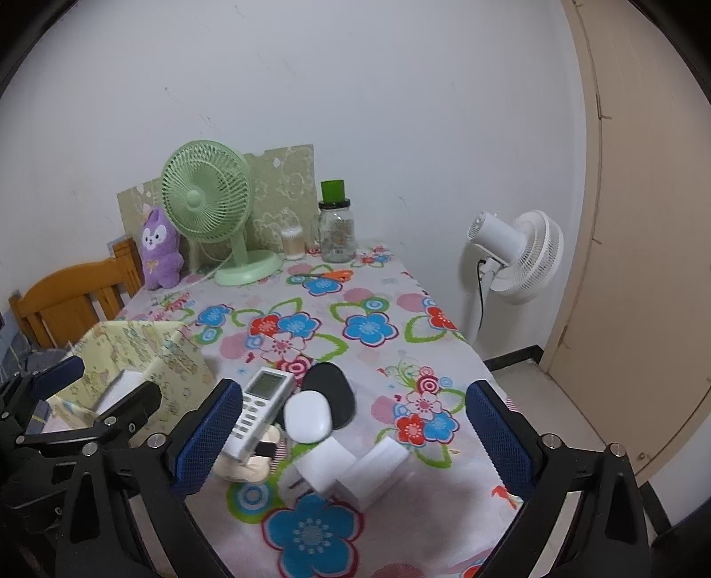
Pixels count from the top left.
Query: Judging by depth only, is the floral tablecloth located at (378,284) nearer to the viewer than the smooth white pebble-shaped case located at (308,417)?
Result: No
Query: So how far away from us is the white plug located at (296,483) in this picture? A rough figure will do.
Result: Approx. 21 cm
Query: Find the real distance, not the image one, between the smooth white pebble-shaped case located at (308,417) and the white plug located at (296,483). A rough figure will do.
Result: Approx. 7 cm
